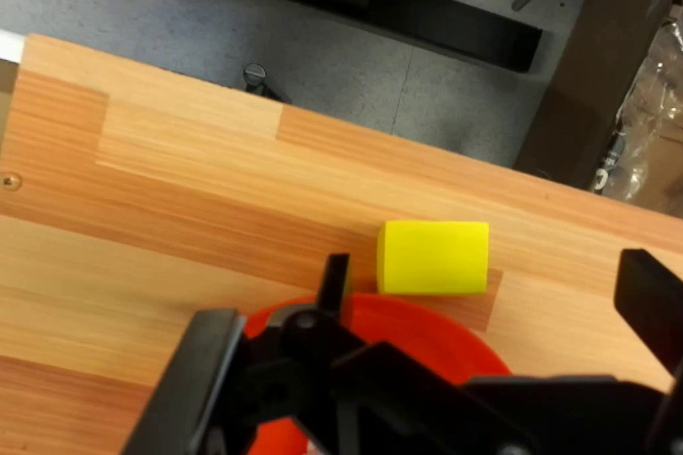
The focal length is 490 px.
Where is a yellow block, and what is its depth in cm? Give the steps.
Pixel: (431, 252)
Opposite edges: (432, 293), (433, 221)
Size in pixels = √((433 − 432)² + (293 − 221)²) = 72 px
Actual size ≈ 2.8 cm
Depth = focal length × actual size ÷ size in pixels = 490 × 2.8 ÷ 72 = 19.1 cm
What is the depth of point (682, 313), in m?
0.13
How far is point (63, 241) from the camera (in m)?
0.21
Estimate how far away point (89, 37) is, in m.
0.72
